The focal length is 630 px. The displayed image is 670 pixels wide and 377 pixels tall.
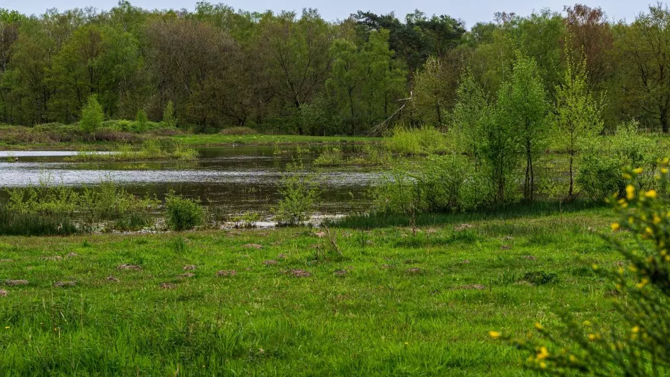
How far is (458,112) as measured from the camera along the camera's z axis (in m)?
25.6

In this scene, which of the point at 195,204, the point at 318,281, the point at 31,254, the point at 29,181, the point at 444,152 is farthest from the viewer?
the point at 444,152

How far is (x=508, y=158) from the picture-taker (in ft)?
79.8

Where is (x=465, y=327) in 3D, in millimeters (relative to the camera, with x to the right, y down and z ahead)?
(1614, 1719, 7929)

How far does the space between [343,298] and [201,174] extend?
112 ft

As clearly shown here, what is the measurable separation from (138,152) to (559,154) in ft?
127

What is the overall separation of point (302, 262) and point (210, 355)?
7131 millimetres

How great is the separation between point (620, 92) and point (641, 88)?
2.56 m

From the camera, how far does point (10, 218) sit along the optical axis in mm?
21990

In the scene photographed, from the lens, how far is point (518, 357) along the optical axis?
21.9ft

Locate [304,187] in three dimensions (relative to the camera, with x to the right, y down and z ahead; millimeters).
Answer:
(-1389, -33, 28618)

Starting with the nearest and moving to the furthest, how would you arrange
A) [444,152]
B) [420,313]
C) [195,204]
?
[420,313] → [195,204] → [444,152]

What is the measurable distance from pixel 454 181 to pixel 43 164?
1534 inches

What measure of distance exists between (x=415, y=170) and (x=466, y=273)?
585 inches

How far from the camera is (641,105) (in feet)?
230

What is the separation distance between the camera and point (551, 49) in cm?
6627

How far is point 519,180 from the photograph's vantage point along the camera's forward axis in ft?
84.0

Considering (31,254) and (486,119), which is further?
(486,119)

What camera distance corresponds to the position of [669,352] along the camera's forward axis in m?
2.63

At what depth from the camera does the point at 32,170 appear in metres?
44.5

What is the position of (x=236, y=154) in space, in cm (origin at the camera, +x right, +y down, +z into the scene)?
(-1042, -364, 6573)

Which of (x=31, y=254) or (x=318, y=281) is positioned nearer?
(x=318, y=281)

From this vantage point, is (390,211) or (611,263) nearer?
(611,263)
